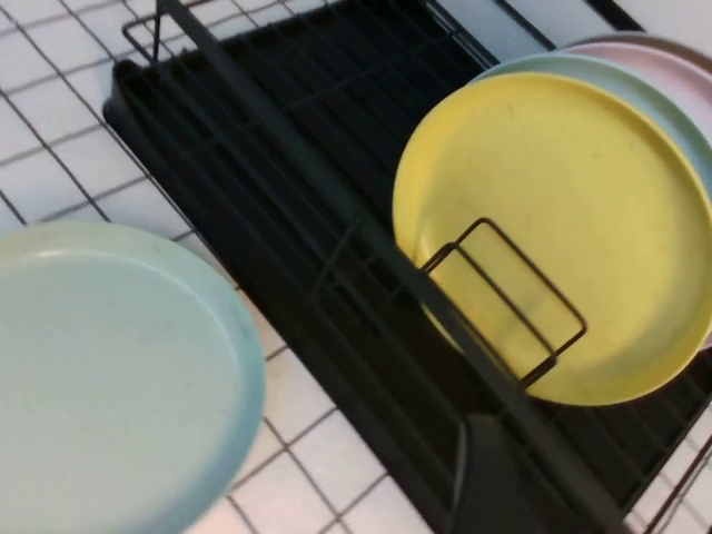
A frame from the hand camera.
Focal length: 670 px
Range to the spot at pixel <50, 446>? -> around 35.4cm
Is the rack seen at <279, 177> less than 70cm out from the lens? Answer yes or no. -> yes
Estimate how far from the lens the spot at pixel <661, 343> is. -> around 36.6cm
Distance between the rack seen at <279, 177> and the spot at pixel <396, 464> please -> around 21.4cm
I want to know how far the spot at pixel <396, 464> is from the camera. -> around 41.4cm
